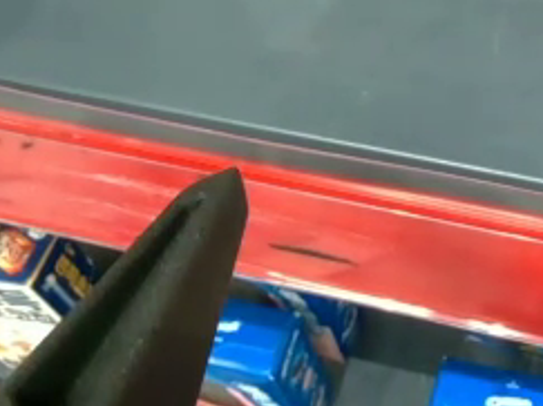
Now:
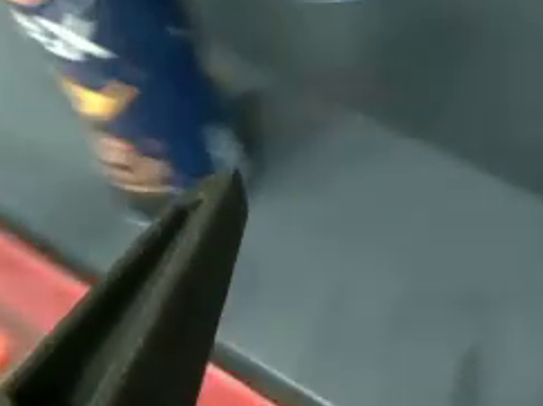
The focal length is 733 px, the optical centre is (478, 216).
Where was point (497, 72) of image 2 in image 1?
out of view
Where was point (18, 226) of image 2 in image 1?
out of view
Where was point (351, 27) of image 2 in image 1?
out of view
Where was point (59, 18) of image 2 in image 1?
out of view
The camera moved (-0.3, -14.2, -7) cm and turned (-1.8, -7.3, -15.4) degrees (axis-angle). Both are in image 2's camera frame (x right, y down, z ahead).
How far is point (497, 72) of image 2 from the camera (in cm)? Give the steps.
In image 1: out of view, so can't triangulate
Estimated depth: about 39.1 cm
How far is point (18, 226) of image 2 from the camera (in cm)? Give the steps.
In image 1: out of view, so can't triangulate
Estimated depth: about 34.6 cm
